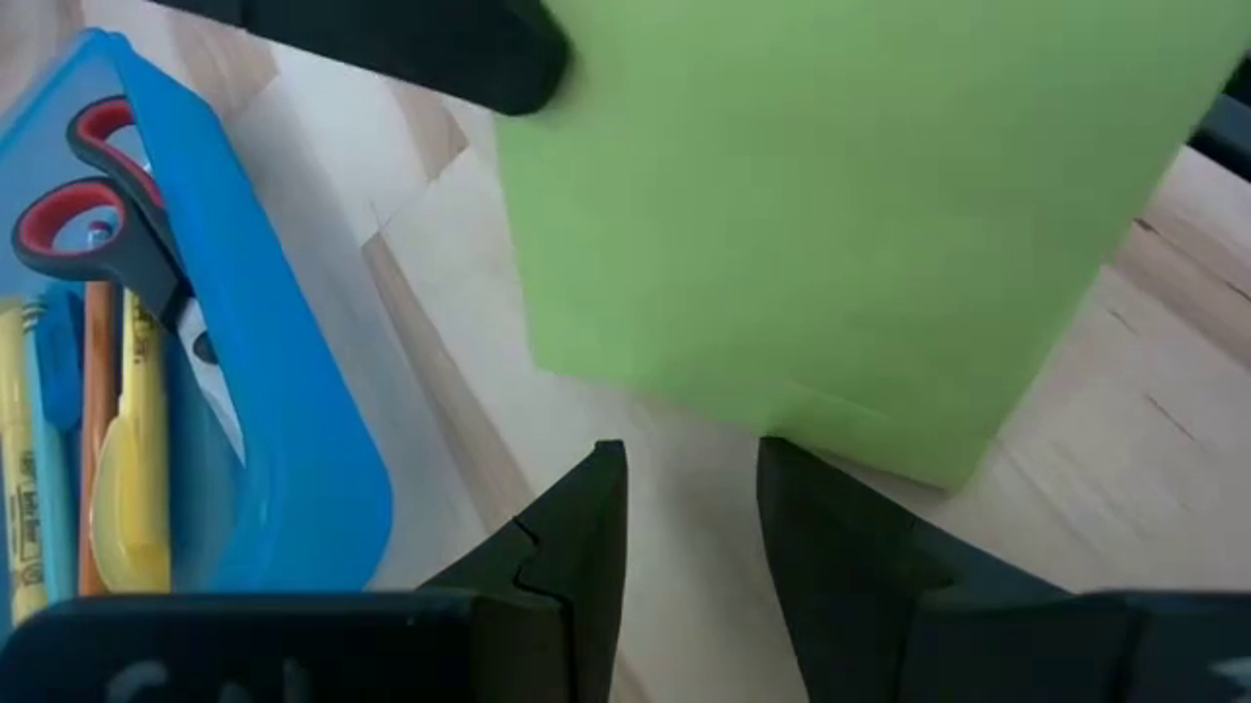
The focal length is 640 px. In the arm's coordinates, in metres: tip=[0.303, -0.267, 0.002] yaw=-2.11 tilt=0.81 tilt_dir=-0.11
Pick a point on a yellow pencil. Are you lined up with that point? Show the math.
Yellow pencil: at (14, 409)
Spot straight below the gripper: (708, 478)
Offset right in the image ≈ -0.237 m
Offset up in the image ≈ 0.040 m
Image right, in the arm's axes = (cos(yaw), sin(yaw)) = (cos(-2.11), sin(-2.11)) = (-0.513, -0.858)
Image up, in the arm's axes = (-sin(yaw), cos(yaw)) = (0.858, -0.513)
Move = offset right * image right + offset up * image up = -0.237 * (-0.513, -0.858) + 0.040 * (0.858, -0.513) = (0.156, 0.183) m
Target = tip + move = (0.303, -0.267) + (0.156, 0.183) = (0.459, -0.084) m
Distance to move = sqrt(0.156^2 + 0.183^2) = 0.240 m
Lined up (within 0.02 m)? 0.240 >= 0.02, so no
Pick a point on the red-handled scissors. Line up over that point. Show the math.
Red-handled scissors: at (128, 256)
Spot straight below the gripper: (708, 478)
Offset right in the image ≈ -0.168 m
Offset up in the image ≈ 0.074 m
Image right, in the arm's axes = (cos(yaw), sin(yaw)) = (cos(-2.11), sin(-2.11)) = (-0.513, -0.858)
Image up, in the arm's axes = (-sin(yaw), cos(yaw)) = (0.858, -0.513)
Move = offset right * image right + offset up * image up = -0.168 * (-0.513, -0.858) + 0.074 * (0.858, -0.513) = (0.150, 0.106) m
Target = tip + move = (0.303, -0.267) + (0.150, 0.106) = (0.453, -0.161) m
Distance to move = sqrt(0.150^2 + 0.106^2) = 0.184 m
Lined up already (within 0.02 m)? 0.184 >= 0.02, so no
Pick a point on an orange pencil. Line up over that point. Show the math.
Orange pencil: at (102, 325)
Spot straight below the gripper: (708, 478)
Offset right in the image ≈ -0.197 m
Offset up in the image ≈ 0.063 m
Image right, in the arm's axes = (cos(yaw), sin(yaw)) = (cos(-2.11), sin(-2.11)) = (-0.513, -0.858)
Image up, in the arm's axes = (-sin(yaw), cos(yaw)) = (0.858, -0.513)
Move = offset right * image right + offset up * image up = -0.197 * (-0.513, -0.858) + 0.063 * (0.858, -0.513) = (0.155, 0.137) m
Target = tip + move = (0.303, -0.267) + (0.155, 0.137) = (0.458, -0.130) m
Distance to move = sqrt(0.155^2 + 0.137^2) = 0.207 m
Lined up already (within 0.02 m)? 0.207 >= 0.02, so no
